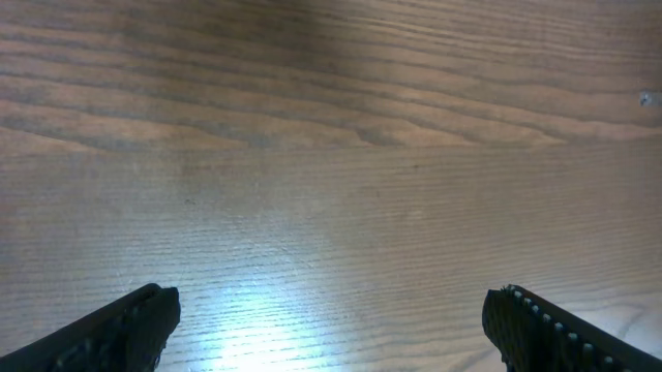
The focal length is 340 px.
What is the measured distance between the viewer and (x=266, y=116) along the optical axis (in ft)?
0.742

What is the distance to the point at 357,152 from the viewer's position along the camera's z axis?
0.810 feet

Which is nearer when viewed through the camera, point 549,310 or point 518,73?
point 549,310

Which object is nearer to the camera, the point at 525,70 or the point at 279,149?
the point at 279,149

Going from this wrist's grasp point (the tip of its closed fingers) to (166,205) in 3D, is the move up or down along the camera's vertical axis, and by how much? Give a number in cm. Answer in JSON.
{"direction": "up", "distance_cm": 2.2}

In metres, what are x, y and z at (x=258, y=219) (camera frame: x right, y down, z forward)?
(-0.051, 0.022, 0.228)

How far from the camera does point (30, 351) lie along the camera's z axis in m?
0.059

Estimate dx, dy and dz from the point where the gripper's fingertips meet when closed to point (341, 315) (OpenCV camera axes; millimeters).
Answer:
(7, 63, 155)

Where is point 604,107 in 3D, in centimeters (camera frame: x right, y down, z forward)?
(26.3, -7.6, 32.2)

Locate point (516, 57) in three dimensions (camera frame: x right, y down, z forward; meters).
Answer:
(0.158, -0.112, 0.288)

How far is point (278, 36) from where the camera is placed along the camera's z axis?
226mm

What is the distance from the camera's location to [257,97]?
224mm

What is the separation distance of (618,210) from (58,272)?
0.470 m

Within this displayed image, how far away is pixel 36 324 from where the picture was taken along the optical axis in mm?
193

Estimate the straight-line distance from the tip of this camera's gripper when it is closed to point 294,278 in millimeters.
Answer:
148

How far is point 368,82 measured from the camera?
247 millimetres

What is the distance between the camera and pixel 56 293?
7.66 inches

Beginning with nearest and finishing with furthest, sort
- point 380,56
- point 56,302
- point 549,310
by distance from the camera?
point 549,310 → point 56,302 → point 380,56

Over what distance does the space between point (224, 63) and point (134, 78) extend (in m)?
0.054

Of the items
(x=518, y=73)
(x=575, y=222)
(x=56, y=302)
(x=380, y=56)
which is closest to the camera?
(x=56, y=302)

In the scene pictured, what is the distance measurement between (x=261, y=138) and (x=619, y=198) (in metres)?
0.356

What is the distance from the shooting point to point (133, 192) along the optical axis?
204mm

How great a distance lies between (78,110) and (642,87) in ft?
1.598

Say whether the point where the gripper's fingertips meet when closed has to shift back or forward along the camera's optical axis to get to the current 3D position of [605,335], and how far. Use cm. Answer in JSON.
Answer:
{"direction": "back", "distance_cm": 2.9}

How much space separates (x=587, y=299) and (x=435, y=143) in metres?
0.231

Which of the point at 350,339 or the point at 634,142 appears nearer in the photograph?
the point at 350,339

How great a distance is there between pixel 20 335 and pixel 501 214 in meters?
0.345
